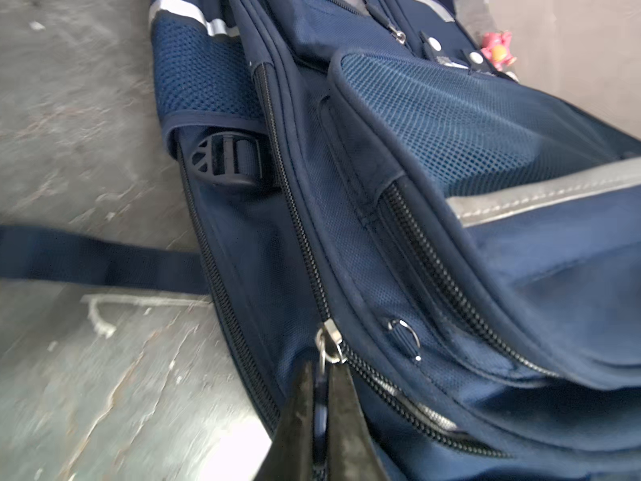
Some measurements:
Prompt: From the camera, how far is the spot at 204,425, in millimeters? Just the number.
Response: 176

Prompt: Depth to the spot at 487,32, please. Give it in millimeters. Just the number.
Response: 503

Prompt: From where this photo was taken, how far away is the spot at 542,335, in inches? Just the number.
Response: 2.9

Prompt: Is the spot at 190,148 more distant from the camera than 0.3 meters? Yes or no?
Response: no

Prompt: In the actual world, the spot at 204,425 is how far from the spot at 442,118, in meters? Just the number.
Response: 0.213

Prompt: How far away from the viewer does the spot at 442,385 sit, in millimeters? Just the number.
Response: 87

